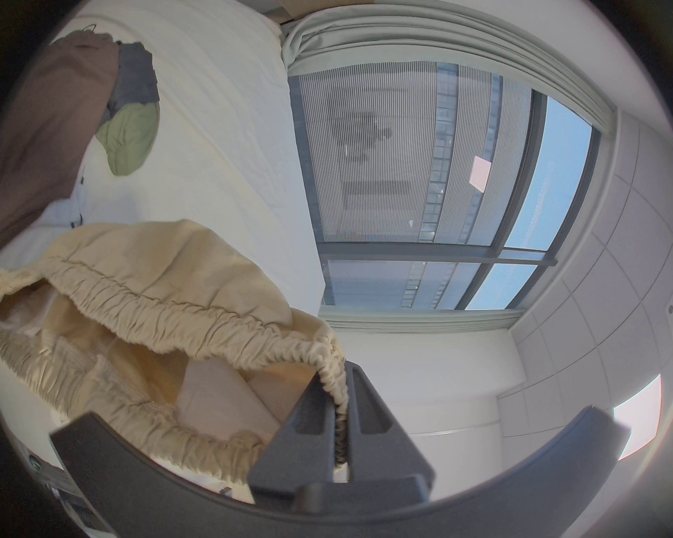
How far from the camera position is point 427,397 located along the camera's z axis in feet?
5.24

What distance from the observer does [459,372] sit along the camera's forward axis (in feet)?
5.51

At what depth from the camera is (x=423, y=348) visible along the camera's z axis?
6.310 feet

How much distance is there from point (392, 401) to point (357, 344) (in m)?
0.77

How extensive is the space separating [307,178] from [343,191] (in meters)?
0.28

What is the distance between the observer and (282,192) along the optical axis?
0.80 metres

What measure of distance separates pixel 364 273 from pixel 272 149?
1.28 meters

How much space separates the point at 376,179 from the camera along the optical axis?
3.820ft

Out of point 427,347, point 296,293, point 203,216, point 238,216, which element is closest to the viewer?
point 203,216

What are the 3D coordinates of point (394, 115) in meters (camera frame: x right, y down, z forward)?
(0.346, -0.913, 0.846)

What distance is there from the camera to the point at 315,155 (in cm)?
109.7

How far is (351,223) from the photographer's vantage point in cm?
144.1

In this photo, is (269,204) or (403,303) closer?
(269,204)

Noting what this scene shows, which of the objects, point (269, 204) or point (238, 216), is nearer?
point (238, 216)

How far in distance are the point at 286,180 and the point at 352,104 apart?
634mm

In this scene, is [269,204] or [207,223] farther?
[269,204]

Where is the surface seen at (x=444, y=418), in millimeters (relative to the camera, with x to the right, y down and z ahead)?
(1158, 1584, 1406)

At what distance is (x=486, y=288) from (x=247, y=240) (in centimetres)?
219.8

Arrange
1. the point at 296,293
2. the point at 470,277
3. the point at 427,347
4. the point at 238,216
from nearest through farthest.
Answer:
1. the point at 238,216
2. the point at 296,293
3. the point at 470,277
4. the point at 427,347

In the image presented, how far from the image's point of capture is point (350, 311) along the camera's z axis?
1.90 metres

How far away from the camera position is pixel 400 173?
1107mm

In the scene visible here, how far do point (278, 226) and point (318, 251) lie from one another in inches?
30.32

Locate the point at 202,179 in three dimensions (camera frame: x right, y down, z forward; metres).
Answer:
(-0.323, -0.219, 0.352)
